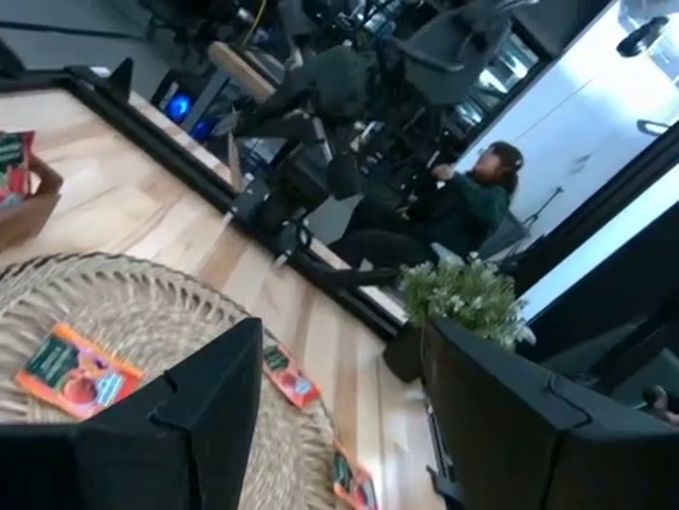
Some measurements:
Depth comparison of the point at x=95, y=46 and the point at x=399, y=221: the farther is the point at x=95, y=46.
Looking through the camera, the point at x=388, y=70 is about 41 centimeters away.
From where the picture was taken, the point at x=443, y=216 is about 221 centimeters away.
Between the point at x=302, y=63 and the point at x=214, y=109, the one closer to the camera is the point at x=302, y=63.
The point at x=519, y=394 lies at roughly 7 centimeters from the camera.
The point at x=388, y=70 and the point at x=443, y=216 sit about 185 centimeters from each other.
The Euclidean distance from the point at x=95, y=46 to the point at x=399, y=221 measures 219 centimeters.
